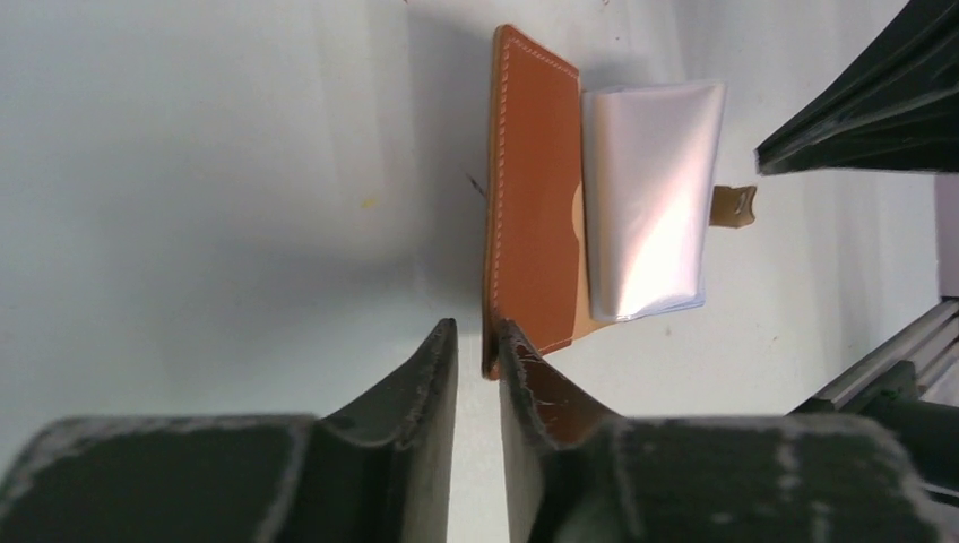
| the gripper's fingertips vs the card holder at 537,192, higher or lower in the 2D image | lower |
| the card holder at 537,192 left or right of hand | right |
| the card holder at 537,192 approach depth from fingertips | 46 millimeters |
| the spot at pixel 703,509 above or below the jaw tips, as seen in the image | below |
